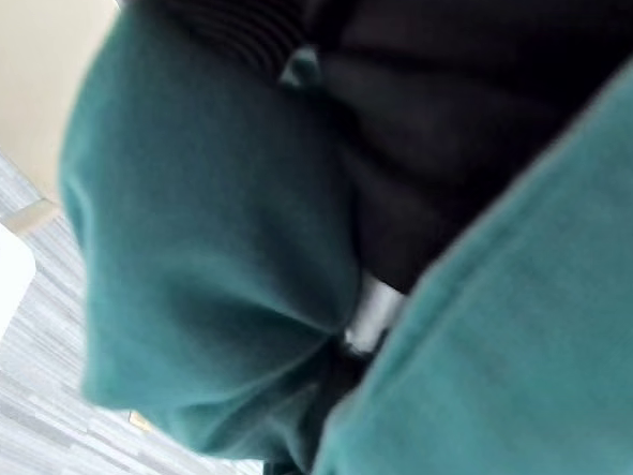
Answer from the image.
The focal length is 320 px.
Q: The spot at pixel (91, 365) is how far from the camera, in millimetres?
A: ~72 millimetres
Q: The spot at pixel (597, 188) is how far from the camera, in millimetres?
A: ~37 millimetres
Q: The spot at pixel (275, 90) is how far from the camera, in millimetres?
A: ~54 millimetres
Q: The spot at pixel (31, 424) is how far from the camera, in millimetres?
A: ~862 millimetres
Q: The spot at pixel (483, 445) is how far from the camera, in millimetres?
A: ~49 millimetres
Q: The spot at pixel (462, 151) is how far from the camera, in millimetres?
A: ~48 millimetres
